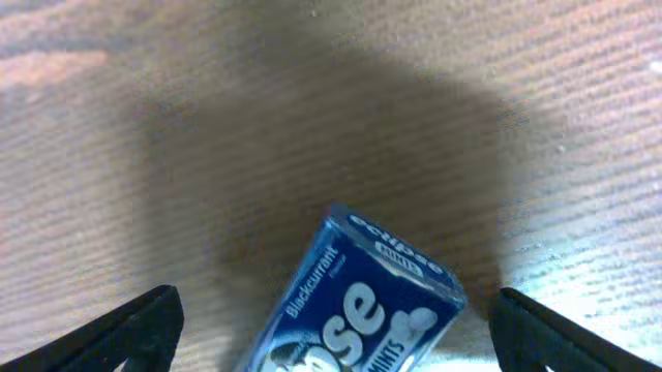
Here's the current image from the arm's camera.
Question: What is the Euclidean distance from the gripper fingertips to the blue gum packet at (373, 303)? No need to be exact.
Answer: 2 centimeters

